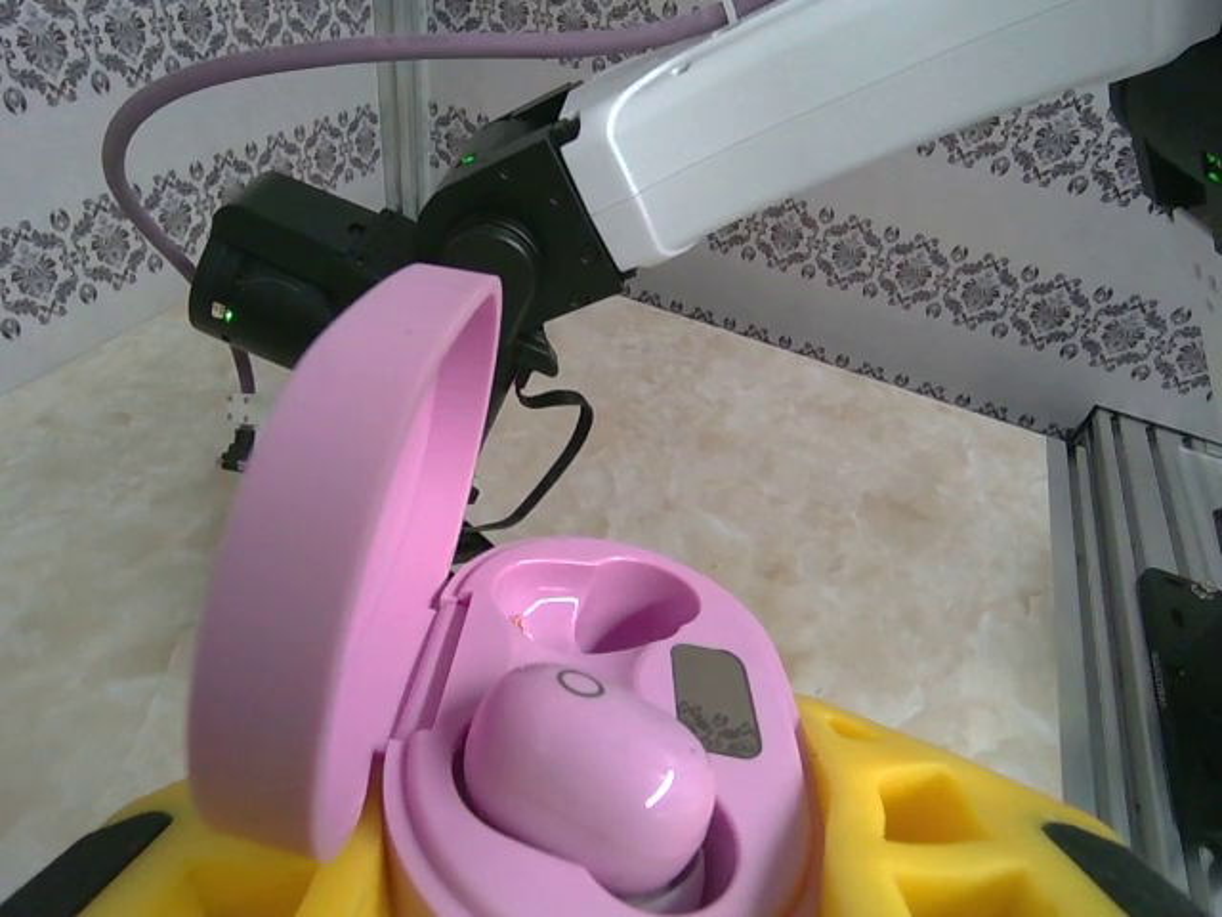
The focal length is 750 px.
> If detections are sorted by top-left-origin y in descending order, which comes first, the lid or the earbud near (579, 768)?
the earbud
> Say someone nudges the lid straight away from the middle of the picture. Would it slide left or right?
left
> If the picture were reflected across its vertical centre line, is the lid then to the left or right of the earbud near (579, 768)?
right
